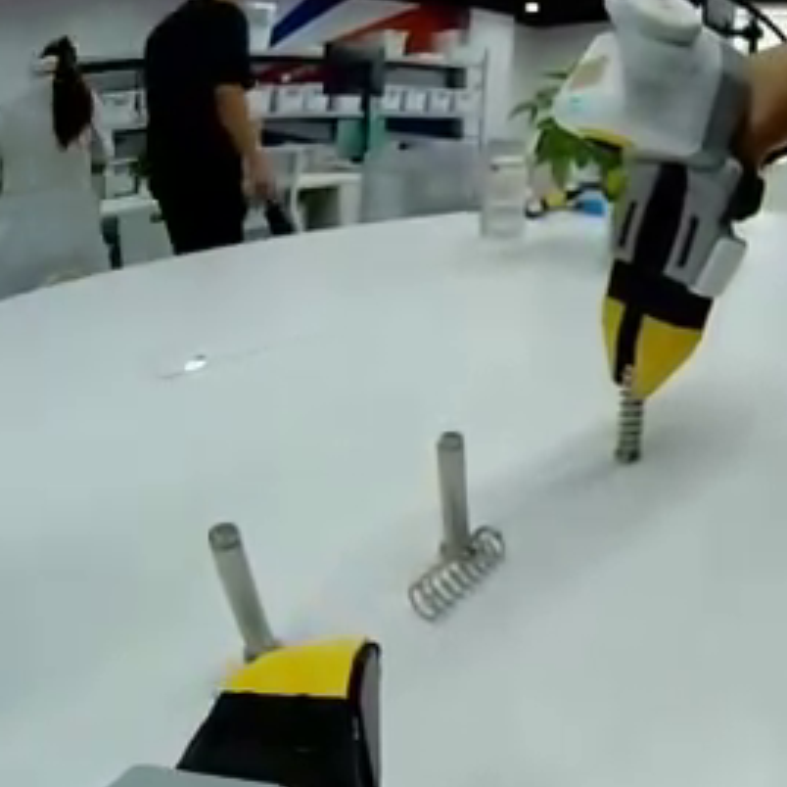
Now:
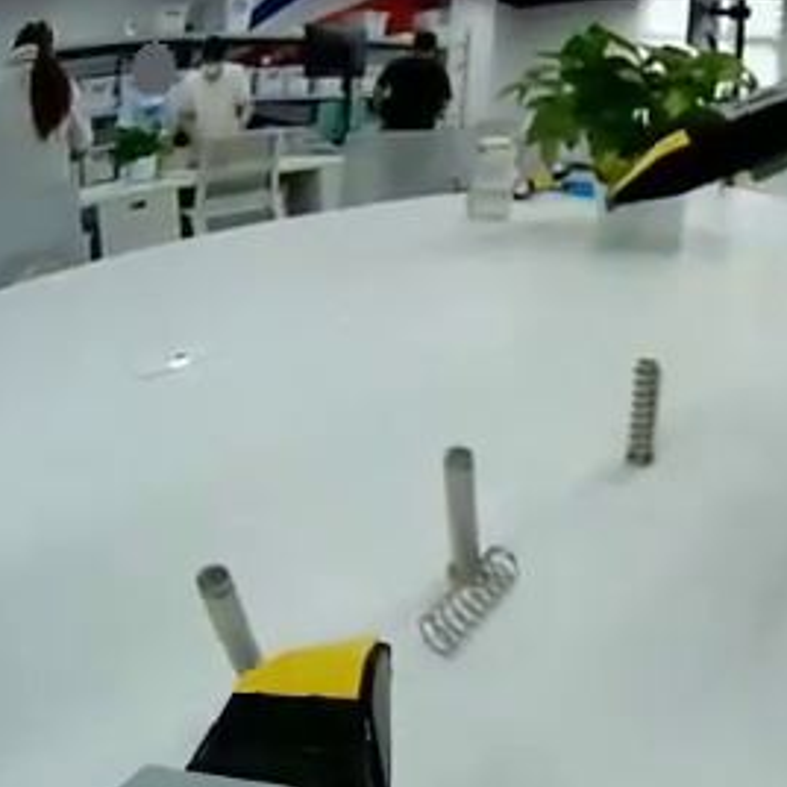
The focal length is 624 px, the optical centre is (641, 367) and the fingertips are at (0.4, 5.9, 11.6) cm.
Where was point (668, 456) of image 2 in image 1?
[656, 453]
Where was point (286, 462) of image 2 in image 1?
[294, 451]
